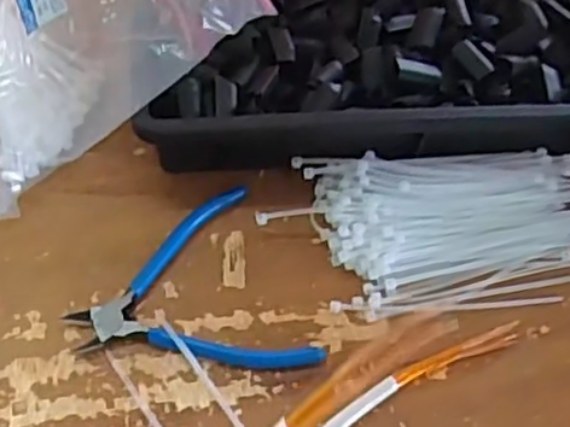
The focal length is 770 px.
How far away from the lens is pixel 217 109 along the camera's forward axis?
0.48 meters

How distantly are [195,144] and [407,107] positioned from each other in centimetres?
13.9

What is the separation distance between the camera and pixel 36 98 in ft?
1.60

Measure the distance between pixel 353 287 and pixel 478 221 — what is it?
0.313 feet

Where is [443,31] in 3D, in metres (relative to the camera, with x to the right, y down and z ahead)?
(0.108, -0.124, 0.535)

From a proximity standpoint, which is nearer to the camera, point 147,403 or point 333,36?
point 147,403

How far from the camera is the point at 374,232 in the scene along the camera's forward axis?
0.49m

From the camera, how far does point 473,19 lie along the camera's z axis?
0.55 metres

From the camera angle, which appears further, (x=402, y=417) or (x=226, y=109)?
(x=226, y=109)

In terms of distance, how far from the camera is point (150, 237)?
0.49m

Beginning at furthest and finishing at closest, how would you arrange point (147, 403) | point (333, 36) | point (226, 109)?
point (333, 36) → point (226, 109) → point (147, 403)

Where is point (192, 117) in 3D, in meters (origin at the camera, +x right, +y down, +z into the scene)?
(-0.058, -0.060, 0.480)

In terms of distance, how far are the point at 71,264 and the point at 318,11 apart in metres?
0.24

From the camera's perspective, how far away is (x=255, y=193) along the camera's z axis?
51.3cm

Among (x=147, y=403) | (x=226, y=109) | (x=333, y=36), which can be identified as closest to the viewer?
(x=147, y=403)

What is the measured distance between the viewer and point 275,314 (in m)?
0.47

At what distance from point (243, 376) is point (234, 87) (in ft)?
0.60

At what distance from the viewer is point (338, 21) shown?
546 millimetres

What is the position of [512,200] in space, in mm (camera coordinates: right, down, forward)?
(150, -8, 512)

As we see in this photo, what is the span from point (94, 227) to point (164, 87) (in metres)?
0.10

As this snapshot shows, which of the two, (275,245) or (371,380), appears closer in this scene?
(371,380)

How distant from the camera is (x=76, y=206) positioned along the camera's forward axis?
502mm

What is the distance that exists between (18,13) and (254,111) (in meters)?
0.17
